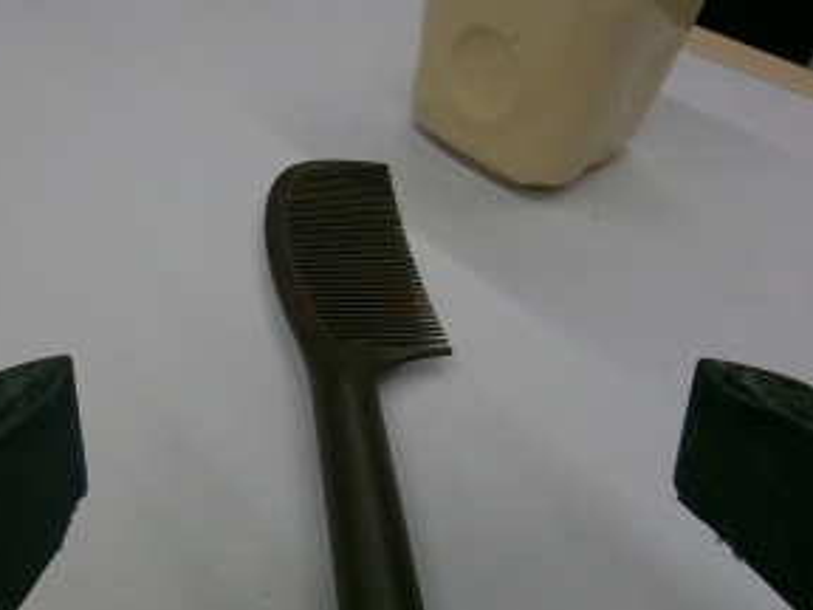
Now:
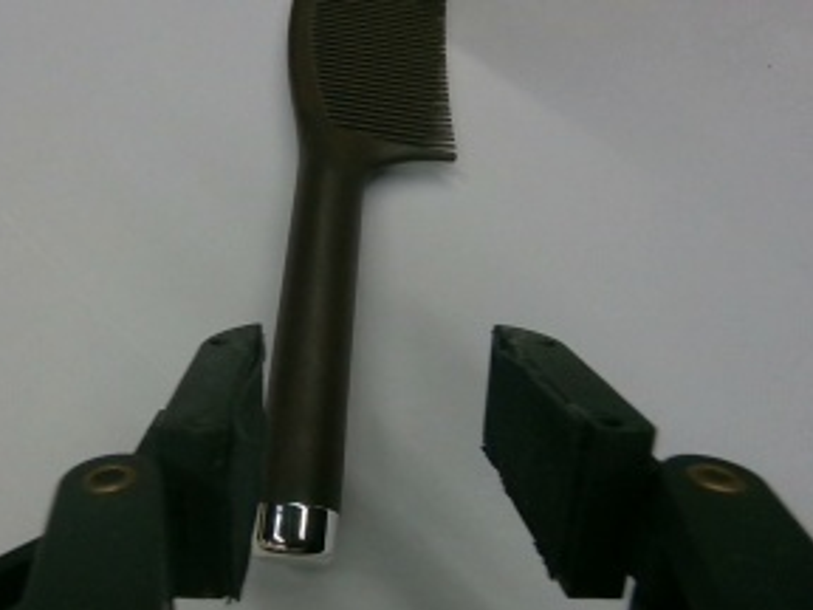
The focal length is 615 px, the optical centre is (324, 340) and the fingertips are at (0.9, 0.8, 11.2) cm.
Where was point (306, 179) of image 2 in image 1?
[323, 396]
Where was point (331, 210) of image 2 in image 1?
[359, 421]
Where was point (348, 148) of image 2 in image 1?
[355, 357]
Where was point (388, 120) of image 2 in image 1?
[380, 325]
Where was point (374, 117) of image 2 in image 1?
[367, 324]
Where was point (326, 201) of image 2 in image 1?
[352, 413]
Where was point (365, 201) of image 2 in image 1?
[382, 402]
